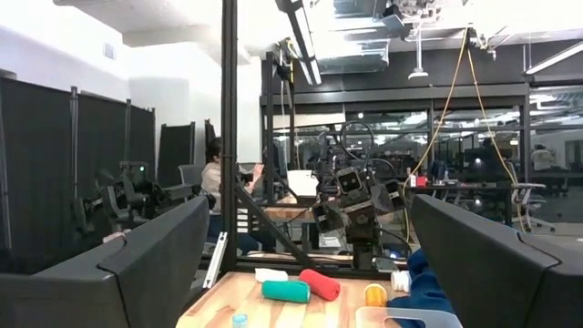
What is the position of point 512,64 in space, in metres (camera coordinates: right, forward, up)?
(3.128, 4.128, 1.393)

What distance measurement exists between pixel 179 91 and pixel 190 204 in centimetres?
374.4

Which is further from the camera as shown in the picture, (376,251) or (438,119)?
(438,119)

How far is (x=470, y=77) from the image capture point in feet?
13.897

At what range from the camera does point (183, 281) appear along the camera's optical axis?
0.287 feet

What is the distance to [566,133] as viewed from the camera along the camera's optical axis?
4.064m

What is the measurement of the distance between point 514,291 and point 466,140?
492.3 centimetres

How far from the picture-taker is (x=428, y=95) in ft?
14.310

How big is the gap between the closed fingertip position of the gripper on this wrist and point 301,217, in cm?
167.1

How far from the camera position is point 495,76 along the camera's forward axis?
418.1 cm

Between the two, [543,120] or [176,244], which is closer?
[176,244]

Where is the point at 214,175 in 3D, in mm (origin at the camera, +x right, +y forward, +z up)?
(-574, 2273, -91)

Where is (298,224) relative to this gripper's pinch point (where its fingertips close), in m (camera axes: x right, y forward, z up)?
(0.041, 1.667, -0.345)

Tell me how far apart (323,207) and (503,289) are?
55.2cm

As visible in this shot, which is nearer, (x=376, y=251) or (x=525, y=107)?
(x=376, y=251)

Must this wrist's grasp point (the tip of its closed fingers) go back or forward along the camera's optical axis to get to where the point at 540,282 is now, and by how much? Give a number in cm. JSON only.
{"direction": "back", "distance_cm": 5.1}

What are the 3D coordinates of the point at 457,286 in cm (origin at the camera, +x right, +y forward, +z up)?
(4.7, 8.3, -3.5)

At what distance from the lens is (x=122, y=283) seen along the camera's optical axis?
6.1 cm

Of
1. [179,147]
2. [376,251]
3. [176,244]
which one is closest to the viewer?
[176,244]

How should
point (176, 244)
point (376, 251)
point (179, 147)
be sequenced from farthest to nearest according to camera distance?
1. point (179, 147)
2. point (376, 251)
3. point (176, 244)

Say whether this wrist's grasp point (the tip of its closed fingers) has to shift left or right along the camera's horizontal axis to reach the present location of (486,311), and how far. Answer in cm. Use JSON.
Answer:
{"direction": "right", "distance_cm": 3.8}

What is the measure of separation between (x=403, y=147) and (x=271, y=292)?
424.7 cm

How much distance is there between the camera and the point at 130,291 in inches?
2.51

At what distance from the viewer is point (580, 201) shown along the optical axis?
3.964 m

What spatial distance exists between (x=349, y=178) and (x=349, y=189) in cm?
2.3

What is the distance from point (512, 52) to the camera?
162.52 inches

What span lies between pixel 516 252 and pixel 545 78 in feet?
17.798
